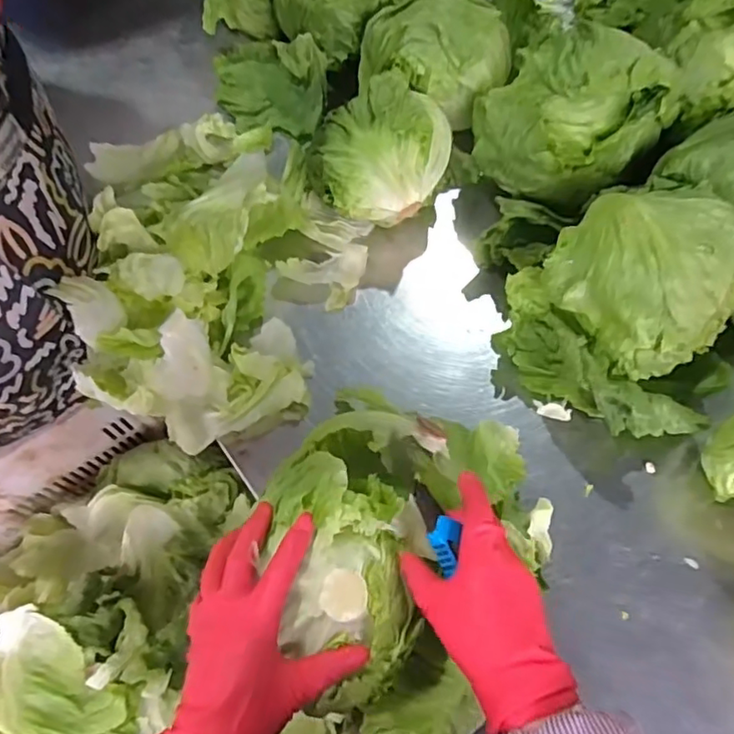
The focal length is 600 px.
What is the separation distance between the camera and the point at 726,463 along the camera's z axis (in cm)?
49.6

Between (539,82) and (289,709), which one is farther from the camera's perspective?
(539,82)

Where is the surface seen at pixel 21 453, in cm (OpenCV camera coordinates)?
(-36.6, 9.2, 63.7)

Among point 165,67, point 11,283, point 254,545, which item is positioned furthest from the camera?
point 165,67

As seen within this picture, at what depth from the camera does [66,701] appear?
2.057 feet

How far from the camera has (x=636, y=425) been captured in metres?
0.509

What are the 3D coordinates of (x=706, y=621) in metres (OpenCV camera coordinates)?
(0.284, 0.213, 0.502)

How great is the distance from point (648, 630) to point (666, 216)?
34.3cm

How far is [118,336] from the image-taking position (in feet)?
1.667

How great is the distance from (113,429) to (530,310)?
1.619ft

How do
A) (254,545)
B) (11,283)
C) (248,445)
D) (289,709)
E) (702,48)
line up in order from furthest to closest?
(702,48)
(248,445)
(11,283)
(254,545)
(289,709)

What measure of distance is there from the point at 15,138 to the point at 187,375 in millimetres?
225

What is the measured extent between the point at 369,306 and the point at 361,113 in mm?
189

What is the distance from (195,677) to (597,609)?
32.1 centimetres

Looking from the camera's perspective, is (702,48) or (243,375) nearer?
(243,375)

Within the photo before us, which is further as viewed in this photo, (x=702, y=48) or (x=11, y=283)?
(x=702, y=48)

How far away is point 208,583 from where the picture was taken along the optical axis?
1.311 ft

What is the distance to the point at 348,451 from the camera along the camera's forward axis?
545 mm

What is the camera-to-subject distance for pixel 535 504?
1.755ft

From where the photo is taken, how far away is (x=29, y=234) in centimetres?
48.0

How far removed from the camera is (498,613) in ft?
1.182

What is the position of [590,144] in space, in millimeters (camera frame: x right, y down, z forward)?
(209, -208, 562)

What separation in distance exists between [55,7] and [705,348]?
1.107m
